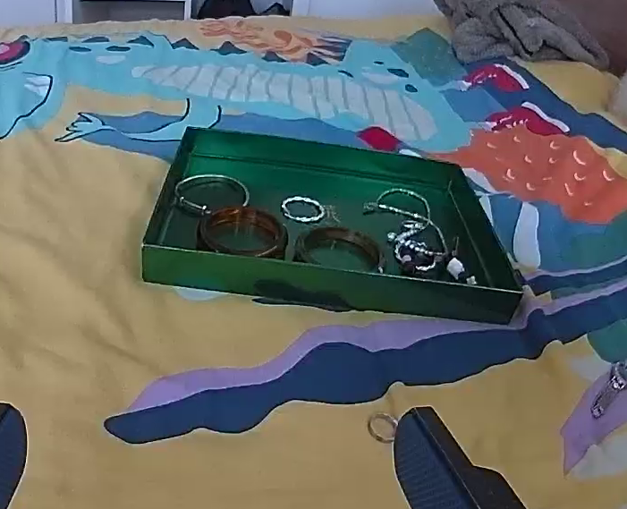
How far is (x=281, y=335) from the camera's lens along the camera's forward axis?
374 mm

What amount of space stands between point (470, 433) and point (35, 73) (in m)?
0.771

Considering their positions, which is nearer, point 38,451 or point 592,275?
point 38,451

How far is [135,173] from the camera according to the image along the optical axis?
51.8 centimetres

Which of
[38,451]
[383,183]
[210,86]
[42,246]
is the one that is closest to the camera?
[38,451]

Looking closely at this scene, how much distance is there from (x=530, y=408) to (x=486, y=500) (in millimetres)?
307

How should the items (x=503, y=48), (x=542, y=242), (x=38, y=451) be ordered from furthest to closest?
(x=503, y=48) > (x=542, y=242) > (x=38, y=451)

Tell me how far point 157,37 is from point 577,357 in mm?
912

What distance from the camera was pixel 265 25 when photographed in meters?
1.196

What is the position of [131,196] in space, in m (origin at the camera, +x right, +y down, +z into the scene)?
(-0.166, -0.054, 0.485)

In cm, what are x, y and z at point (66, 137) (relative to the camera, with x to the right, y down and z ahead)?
(-27.4, -13.5, 56.6)

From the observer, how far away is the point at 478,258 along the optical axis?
50.3cm

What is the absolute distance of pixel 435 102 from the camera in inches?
33.45

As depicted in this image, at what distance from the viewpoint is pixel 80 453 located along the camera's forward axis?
0.274 m

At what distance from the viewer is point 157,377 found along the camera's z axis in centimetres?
33.2

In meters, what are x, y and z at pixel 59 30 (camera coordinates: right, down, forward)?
(-0.527, -0.489, 1.022)

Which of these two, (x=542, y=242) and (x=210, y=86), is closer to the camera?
(x=542, y=242)

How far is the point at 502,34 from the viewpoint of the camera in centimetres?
93.3

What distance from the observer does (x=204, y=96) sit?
71.6 centimetres

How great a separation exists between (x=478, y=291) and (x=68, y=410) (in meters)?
0.303

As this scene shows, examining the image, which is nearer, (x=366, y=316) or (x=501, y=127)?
(x=366, y=316)

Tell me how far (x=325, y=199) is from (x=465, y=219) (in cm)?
14.7

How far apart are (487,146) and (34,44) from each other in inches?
31.53
